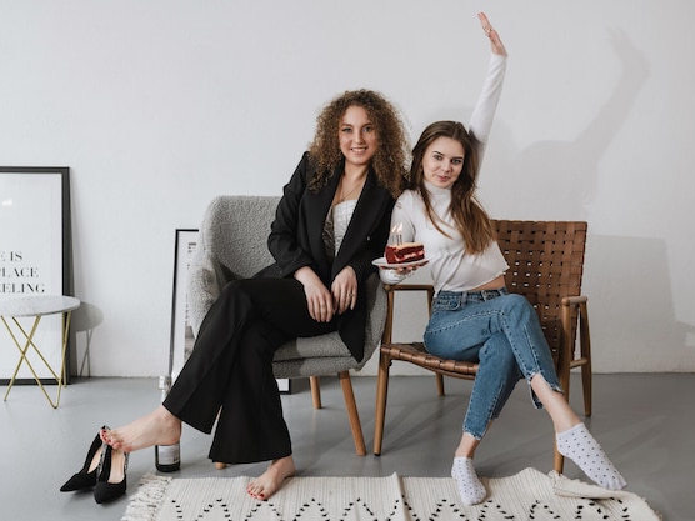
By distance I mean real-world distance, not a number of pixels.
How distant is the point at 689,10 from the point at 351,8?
1623 millimetres

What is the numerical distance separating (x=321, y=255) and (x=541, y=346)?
83cm

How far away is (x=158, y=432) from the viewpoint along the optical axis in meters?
2.09

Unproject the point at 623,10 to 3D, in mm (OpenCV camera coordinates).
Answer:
(1302, -1181, 3214)

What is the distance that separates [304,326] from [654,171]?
208cm

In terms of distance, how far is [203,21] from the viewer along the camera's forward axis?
10.1 ft

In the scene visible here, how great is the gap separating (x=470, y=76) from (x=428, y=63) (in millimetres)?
211

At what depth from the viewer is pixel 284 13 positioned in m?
3.10

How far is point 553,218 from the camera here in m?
3.33

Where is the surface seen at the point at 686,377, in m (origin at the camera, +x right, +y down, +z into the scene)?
(1.68, 0.58, 3.38)

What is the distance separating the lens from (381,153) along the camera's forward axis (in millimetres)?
2493

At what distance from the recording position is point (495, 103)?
8.32 feet

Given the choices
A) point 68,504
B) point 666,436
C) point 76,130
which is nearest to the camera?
point 68,504

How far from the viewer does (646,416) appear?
2.81 m

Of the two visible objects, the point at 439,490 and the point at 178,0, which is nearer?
the point at 439,490

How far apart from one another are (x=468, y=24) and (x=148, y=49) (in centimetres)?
148

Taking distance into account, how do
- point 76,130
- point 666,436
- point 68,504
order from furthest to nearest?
point 76,130
point 666,436
point 68,504

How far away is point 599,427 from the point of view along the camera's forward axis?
2693 mm

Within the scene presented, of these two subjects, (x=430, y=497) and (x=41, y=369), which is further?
(x=41, y=369)

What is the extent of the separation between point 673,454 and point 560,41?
1.90 metres

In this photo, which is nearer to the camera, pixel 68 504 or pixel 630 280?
pixel 68 504

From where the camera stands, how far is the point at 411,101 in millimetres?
3189

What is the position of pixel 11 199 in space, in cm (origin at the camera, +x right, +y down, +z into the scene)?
(-155, -28, 313)
